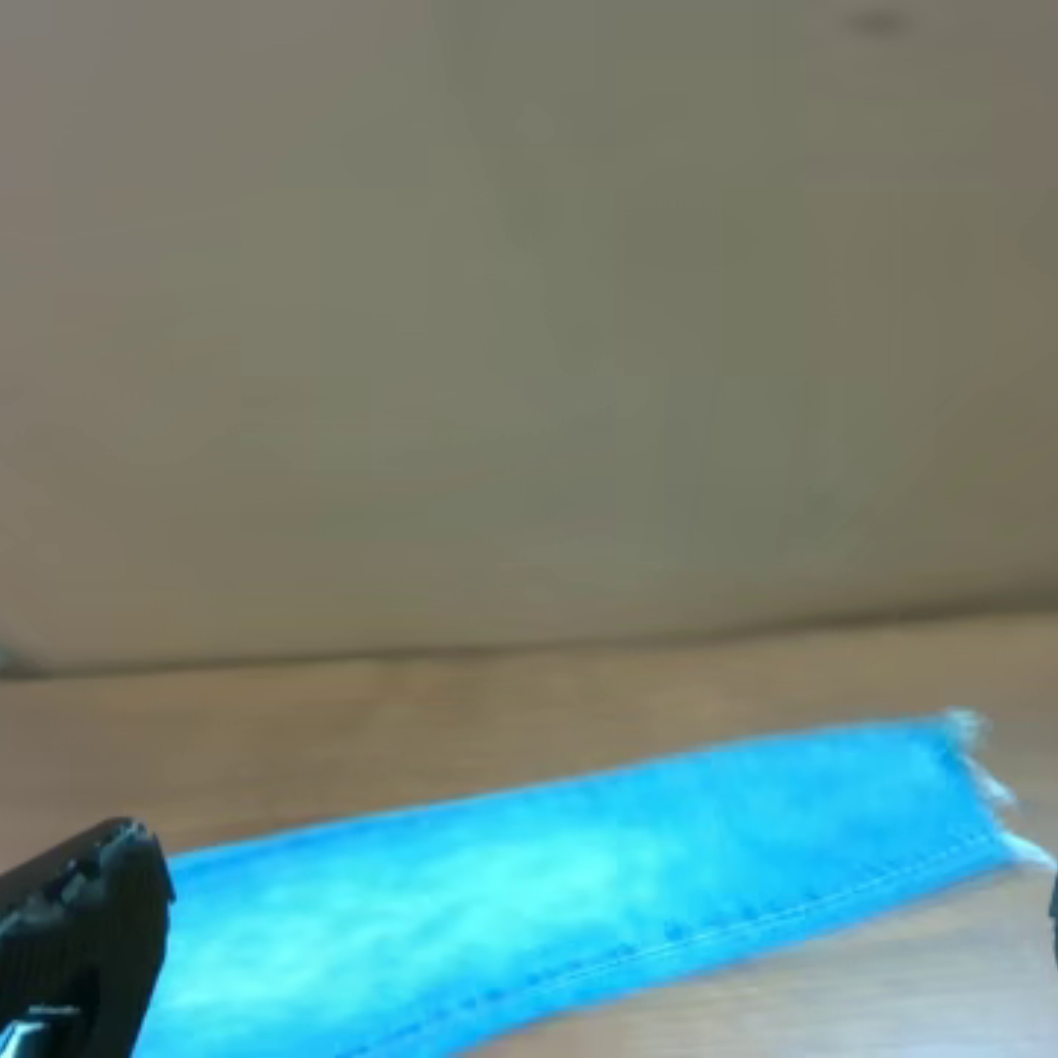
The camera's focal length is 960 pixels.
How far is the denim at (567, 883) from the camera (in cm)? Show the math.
Real size ≈ 16.3 cm
Endpoints: (548, 786), (590, 1000)
Size in the image = √((590 - 548)² + (1000 - 786)²) = 218 px
Depth = focal length · real size / size in the image = 960 · 16.3 / 218 = 71.8 cm
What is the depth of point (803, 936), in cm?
62.6
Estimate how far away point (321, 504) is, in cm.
73.7
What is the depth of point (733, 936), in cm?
63.8
